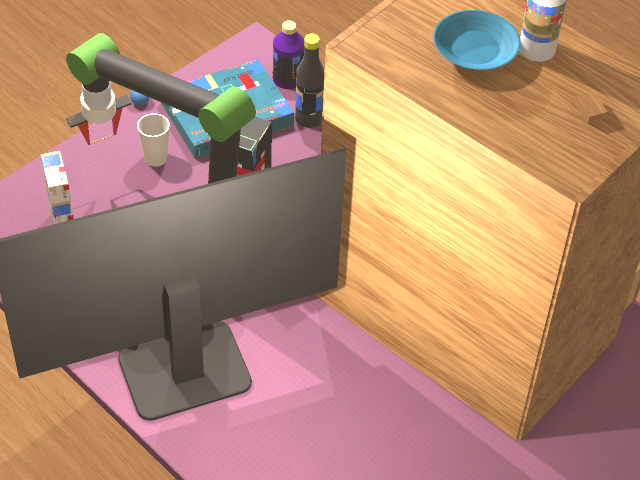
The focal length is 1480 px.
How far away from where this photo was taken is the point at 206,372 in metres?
2.77

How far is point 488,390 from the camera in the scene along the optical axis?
8.764 feet

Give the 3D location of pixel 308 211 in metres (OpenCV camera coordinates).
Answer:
(-0.020, -0.049, 2.550)

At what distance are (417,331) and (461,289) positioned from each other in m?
0.21

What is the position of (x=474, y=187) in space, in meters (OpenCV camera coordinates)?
(0.244, -0.083, 2.345)

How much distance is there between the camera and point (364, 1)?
4.84 m

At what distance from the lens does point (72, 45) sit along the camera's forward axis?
4.67m

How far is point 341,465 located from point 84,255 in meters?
0.62

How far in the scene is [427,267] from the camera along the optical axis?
2571mm

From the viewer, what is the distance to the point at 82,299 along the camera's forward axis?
250.1 cm

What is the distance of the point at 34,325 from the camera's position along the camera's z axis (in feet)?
8.22

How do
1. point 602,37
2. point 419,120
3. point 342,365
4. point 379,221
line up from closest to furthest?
point 419,120 < point 379,221 < point 342,365 < point 602,37

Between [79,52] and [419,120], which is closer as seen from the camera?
[419,120]

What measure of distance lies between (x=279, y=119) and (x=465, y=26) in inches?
31.68

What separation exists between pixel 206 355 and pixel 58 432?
43.49 inches

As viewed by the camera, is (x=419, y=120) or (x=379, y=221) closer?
(x=419, y=120)

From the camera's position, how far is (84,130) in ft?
9.61
